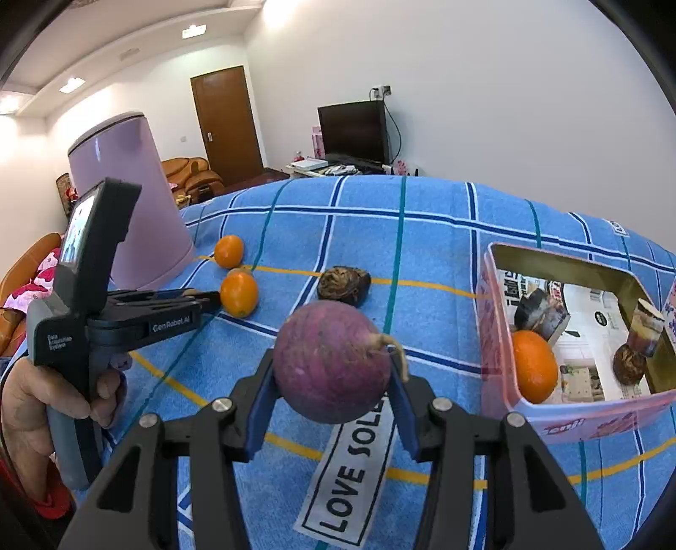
Question: Tell me how wide the round purple fruit is. Round it.
Answer: Maybe 5 cm.

Question: Distance from the pink tin box located at (494, 339) to the round purple fruit located at (325, 351)? Round it.
Answer: I get 11 cm.

Question: At what distance from the camera does the round purple fruit appear? Round it.
Answer: Maybe 9 cm.

